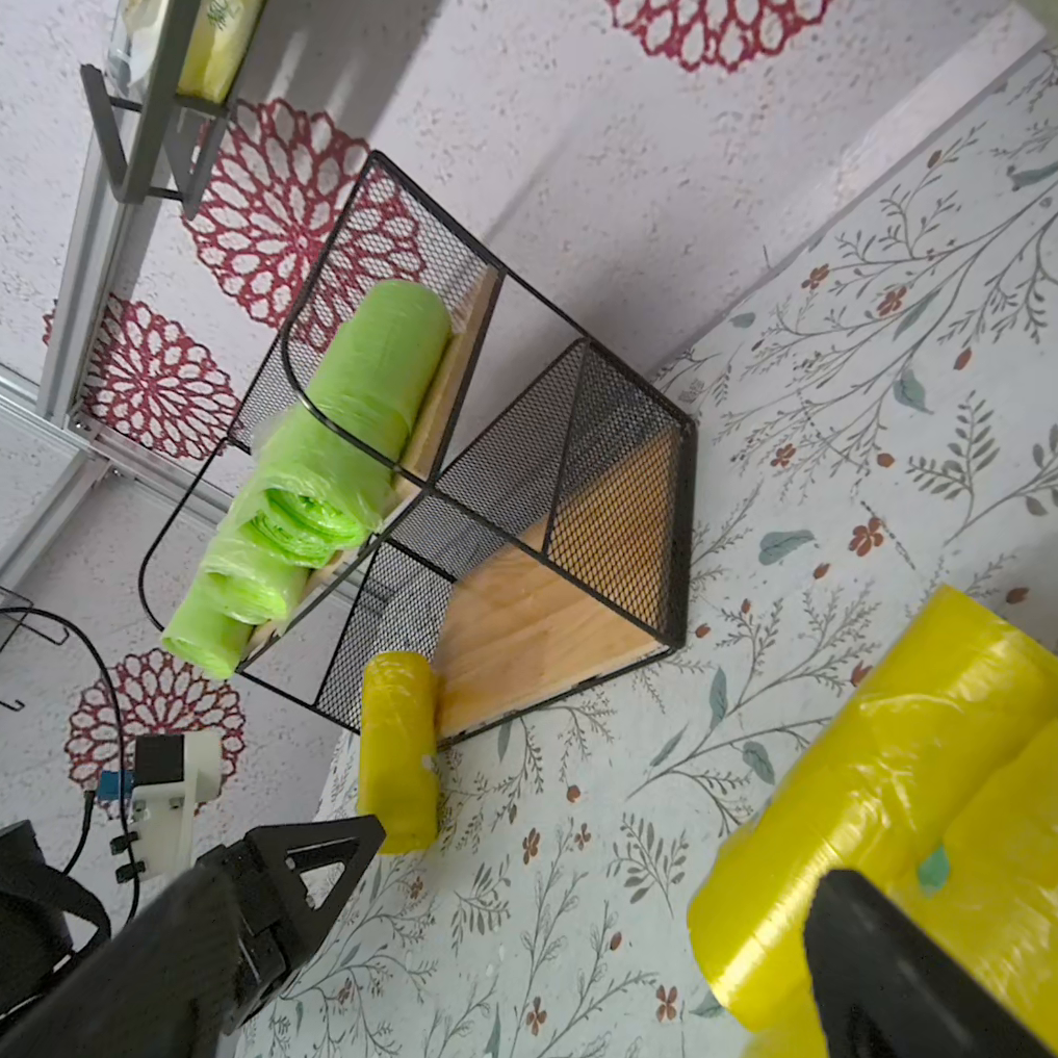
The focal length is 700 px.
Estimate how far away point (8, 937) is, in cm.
28.5
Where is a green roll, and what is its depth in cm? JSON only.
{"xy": [204, 639], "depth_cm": 47.1}
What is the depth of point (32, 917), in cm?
29.2
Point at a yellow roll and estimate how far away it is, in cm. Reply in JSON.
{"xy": [966, 687], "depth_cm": 19.3}
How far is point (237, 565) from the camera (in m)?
0.384
